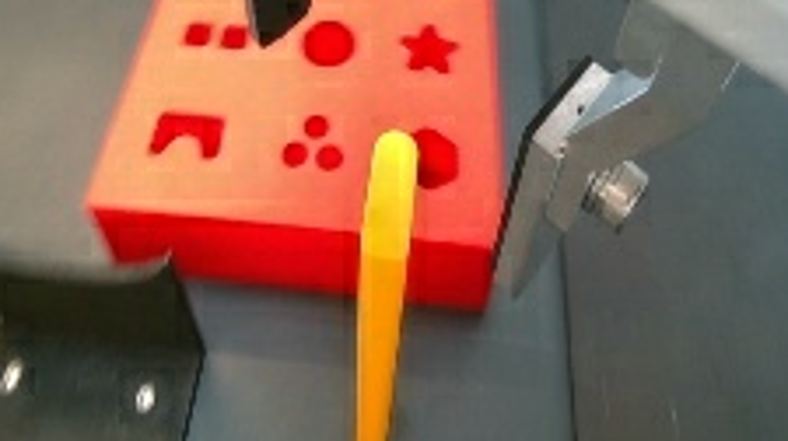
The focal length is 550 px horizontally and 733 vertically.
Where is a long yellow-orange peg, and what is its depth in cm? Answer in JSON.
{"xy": [386, 204], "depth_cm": 17.2}
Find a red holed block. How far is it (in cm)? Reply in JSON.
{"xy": [222, 155], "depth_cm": 31.3}
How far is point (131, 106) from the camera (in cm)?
33.0
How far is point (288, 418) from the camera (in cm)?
29.7
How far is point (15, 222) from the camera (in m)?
0.35
